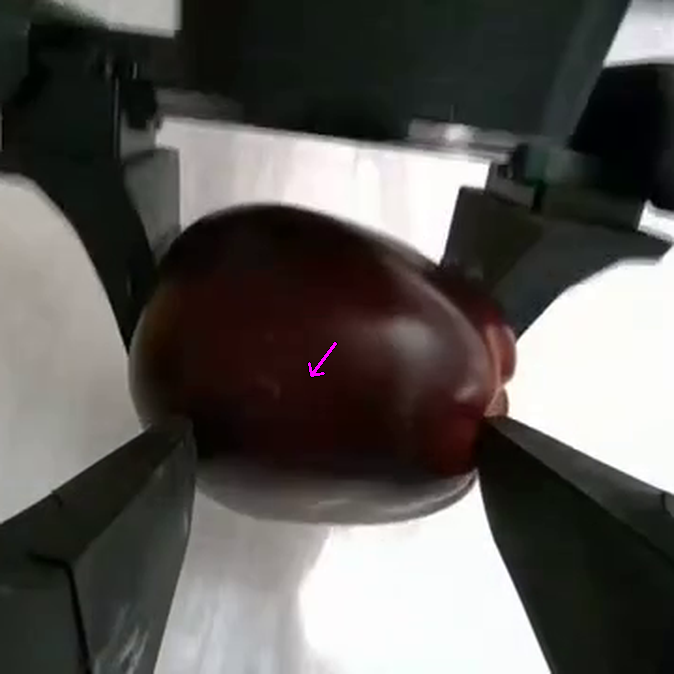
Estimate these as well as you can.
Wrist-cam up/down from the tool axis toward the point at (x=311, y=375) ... Up
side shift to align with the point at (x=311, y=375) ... 5 mm left
